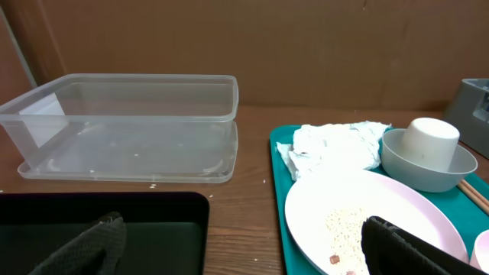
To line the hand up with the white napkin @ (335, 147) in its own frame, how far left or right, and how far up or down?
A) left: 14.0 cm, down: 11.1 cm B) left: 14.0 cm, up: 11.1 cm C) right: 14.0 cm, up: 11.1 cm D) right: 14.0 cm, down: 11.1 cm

D) right: 14.0 cm, down: 11.1 cm

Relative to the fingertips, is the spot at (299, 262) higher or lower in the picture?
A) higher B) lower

B) lower

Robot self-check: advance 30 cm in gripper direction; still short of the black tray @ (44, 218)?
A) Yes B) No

B) No

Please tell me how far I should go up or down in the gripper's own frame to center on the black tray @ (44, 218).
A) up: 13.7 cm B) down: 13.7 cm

B) down: 13.7 cm

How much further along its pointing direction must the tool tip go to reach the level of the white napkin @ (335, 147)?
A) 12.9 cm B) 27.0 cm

B) 27.0 cm

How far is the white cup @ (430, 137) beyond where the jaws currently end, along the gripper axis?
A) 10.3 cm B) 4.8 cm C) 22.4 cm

C) 22.4 cm

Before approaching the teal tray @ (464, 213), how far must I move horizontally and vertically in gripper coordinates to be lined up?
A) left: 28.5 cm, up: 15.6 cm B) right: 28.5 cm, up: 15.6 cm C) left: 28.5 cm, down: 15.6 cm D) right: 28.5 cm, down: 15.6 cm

D) right: 28.5 cm, down: 15.6 cm

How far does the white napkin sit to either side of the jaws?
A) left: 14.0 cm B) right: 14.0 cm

B) right: 14.0 cm

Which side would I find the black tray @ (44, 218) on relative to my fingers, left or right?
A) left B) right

A) left

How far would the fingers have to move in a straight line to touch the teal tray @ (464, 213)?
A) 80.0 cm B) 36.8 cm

B) 36.8 cm

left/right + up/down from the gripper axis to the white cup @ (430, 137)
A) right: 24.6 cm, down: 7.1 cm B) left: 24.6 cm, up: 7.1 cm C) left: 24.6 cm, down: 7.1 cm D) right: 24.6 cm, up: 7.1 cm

A) right: 24.6 cm, down: 7.1 cm

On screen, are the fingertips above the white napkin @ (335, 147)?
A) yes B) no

B) no

